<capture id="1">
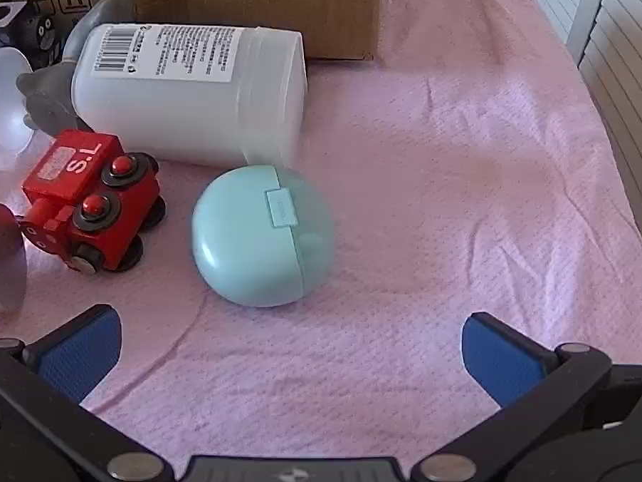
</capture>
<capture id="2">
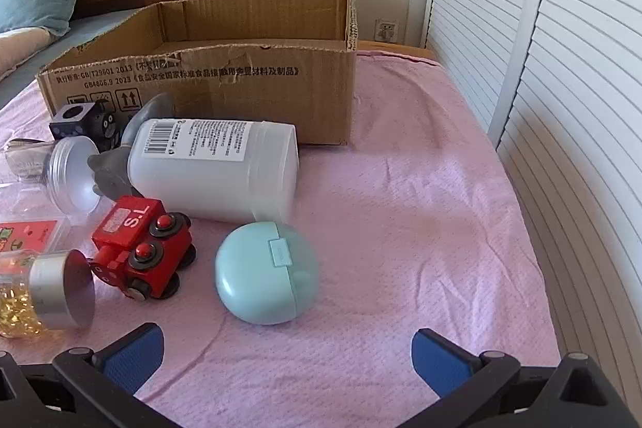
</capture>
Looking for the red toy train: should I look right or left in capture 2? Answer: left
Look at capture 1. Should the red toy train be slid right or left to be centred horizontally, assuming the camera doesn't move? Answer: right
